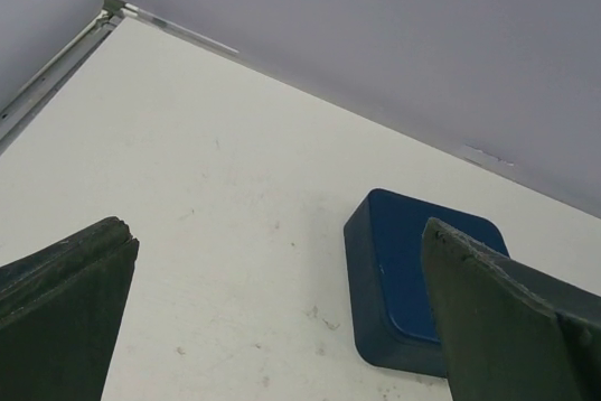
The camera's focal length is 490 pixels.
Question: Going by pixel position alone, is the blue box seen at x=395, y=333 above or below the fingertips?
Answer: below

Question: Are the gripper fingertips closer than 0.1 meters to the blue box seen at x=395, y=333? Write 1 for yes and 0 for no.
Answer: 0

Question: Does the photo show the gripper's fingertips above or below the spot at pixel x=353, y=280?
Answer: above

